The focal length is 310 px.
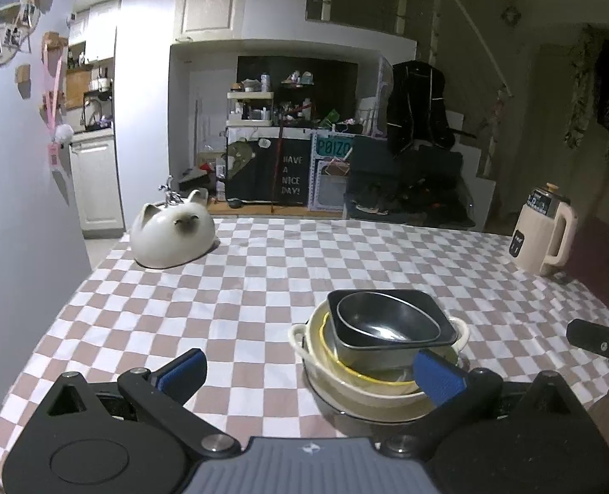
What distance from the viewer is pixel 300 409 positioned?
1.028ft

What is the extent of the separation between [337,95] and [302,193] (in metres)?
0.858

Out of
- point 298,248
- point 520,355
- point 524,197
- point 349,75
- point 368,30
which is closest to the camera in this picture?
point 520,355

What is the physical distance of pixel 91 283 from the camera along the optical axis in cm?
48.7

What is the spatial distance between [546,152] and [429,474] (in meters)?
3.268

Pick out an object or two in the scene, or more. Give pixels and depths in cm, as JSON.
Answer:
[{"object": "table", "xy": [227, 300], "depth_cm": 48.3}]

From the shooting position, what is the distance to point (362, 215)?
191.6 centimetres

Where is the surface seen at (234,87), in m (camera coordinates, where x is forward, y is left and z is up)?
(2.079, 0.517, 1.191)

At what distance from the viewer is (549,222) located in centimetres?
59.7

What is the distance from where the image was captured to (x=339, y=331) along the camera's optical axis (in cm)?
31.0

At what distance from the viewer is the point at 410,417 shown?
0.915ft

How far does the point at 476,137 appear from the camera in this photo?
2119mm

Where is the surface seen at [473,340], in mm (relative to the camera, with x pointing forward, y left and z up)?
(431, -269, -143)

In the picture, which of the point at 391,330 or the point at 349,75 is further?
the point at 349,75

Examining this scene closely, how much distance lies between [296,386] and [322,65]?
2.436 meters

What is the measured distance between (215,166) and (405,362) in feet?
7.898

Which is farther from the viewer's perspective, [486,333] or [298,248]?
[298,248]

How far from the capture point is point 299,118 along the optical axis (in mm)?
2181
